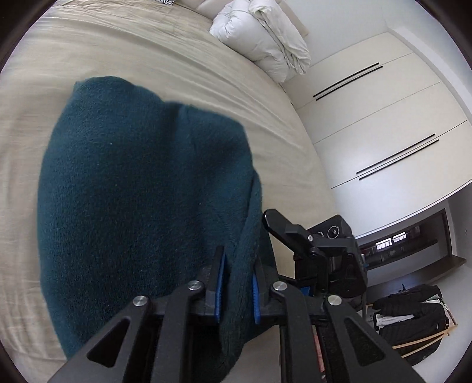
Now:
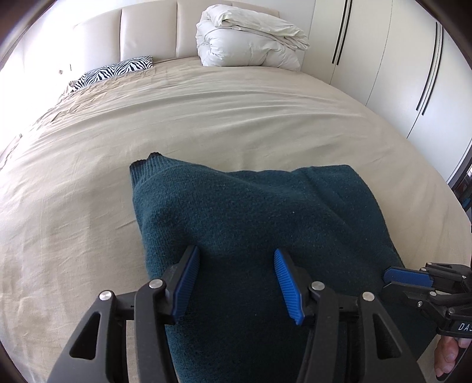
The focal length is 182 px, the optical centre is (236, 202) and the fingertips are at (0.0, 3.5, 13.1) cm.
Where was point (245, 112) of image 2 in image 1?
[210, 96]
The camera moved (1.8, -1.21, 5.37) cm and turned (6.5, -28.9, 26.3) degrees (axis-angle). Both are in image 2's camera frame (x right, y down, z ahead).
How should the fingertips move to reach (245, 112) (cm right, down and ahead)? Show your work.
Same point in image 1: (210, 96)
Lens distortion: too large to triangulate
Depth ≈ 30.8 cm
Right of the camera ≈ 1.7 cm
Down from the camera ≈ -16.6 cm
Offset = (right, down, depth) − fingertips = (1.7, -16.6, 30.8) − (0.0, 3.5, 13.1) = (1.7, -20.1, 17.7) cm
Would the fingertips close on that exact spot? no
